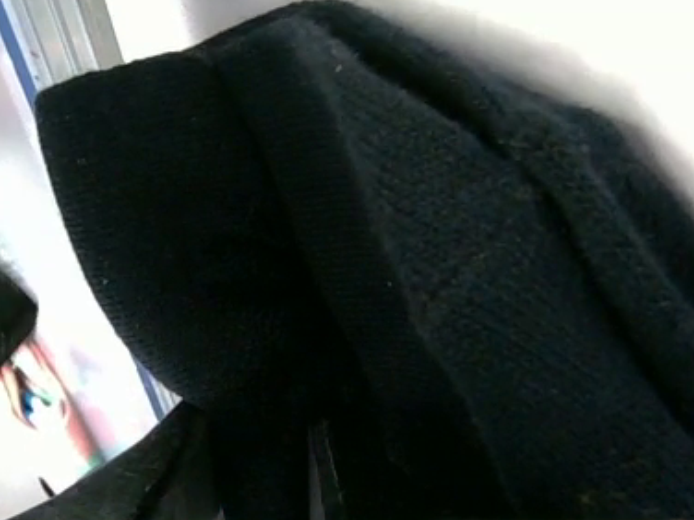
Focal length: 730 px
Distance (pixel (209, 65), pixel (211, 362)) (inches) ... 2
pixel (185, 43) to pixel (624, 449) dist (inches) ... 4
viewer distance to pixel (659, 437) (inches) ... 3
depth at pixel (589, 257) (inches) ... 3
